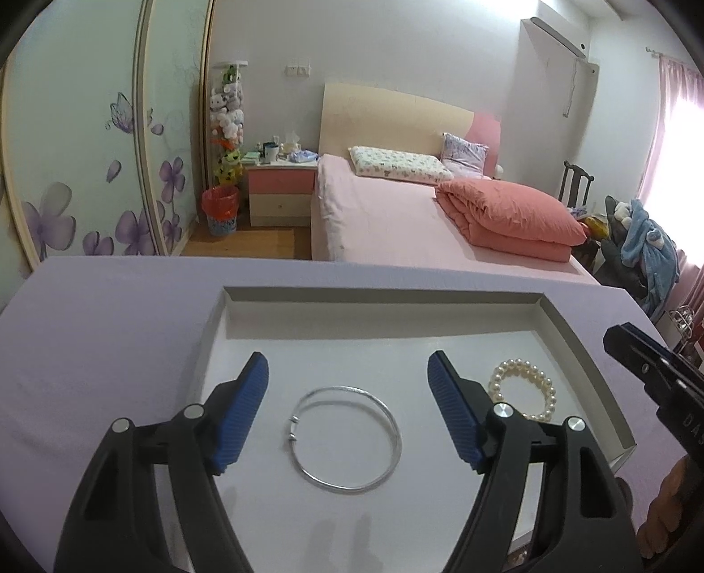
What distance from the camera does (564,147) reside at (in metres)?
1.94

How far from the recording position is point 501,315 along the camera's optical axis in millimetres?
252

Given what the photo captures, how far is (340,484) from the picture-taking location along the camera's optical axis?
12.9 cm

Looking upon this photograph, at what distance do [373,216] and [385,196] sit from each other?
0.931ft

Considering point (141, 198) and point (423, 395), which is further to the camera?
point (141, 198)

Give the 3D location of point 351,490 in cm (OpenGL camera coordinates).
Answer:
(0.0, -11.7, -12.7)

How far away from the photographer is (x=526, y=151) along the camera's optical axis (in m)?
1.97

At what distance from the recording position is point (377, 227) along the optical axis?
107.6 centimetres

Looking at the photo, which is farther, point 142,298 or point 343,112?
point 343,112

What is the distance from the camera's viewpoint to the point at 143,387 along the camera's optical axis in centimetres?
15.1

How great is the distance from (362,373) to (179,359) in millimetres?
143

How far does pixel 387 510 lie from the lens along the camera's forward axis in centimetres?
11.8

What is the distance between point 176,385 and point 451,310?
239mm

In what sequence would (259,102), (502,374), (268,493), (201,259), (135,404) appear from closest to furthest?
(268,493), (135,404), (502,374), (201,259), (259,102)

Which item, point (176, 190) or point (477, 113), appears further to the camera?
point (477, 113)

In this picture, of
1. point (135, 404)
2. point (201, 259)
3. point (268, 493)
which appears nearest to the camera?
point (268, 493)

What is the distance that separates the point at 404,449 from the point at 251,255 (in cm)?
157.6

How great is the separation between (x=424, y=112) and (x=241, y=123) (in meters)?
1.32

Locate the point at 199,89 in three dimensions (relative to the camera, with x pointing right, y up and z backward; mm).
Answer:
(-1059, 1377, -1328)

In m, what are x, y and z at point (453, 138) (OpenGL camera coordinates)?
(0.769, 1.115, -1.765)

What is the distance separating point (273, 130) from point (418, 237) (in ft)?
4.65

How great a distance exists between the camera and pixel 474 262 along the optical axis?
982 mm

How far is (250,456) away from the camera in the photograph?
134 millimetres
